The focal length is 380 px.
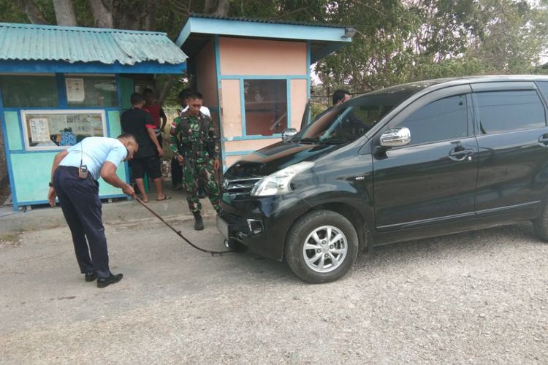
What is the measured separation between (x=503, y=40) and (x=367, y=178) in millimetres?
14937

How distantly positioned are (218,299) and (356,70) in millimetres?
11375

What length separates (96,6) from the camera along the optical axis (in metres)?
7.23

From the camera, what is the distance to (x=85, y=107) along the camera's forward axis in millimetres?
5992

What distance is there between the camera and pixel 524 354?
2416 mm

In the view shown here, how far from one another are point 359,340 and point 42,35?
598cm

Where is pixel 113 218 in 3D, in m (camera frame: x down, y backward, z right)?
(0.56, -5.90, -2.49)

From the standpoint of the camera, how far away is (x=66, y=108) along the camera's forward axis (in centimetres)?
589

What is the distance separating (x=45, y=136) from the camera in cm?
584

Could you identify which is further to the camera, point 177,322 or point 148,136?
point 148,136

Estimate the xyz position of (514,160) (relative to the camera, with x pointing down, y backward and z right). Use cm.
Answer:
(-23, -390, 246)

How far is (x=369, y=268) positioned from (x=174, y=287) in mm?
1902

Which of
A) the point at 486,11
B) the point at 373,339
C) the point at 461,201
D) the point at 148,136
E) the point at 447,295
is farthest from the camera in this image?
the point at 486,11

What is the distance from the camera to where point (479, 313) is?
290 cm

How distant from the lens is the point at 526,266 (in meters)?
3.71

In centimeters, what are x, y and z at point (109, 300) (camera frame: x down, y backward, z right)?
(104, -336, -145)

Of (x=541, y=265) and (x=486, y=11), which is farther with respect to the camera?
(x=486, y=11)

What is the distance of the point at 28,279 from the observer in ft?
12.6

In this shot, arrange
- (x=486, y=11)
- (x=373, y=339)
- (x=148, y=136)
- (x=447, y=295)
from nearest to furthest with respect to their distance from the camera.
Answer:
(x=373, y=339) < (x=447, y=295) < (x=148, y=136) < (x=486, y=11)

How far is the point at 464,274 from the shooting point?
11.6 ft

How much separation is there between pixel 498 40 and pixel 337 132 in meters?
14.5

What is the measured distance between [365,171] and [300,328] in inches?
59.0
